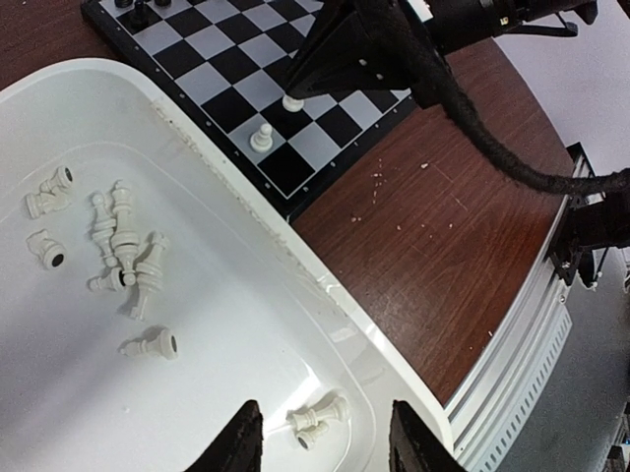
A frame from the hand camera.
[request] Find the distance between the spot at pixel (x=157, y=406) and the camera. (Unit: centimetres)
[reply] Roughly 17.9 cm.
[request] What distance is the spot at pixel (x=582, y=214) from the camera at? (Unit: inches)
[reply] The camera is 15.0 in from the spot at pixel (x=582, y=214).
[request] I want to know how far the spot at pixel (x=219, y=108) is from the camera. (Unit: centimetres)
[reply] Maybe 22.1 cm.
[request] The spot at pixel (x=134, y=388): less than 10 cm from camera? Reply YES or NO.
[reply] NO.
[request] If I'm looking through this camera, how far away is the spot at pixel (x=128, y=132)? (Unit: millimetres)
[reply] About 173 mm from the camera.
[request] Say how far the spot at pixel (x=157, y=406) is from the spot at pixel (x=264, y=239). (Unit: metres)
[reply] I'd say 0.134 m.
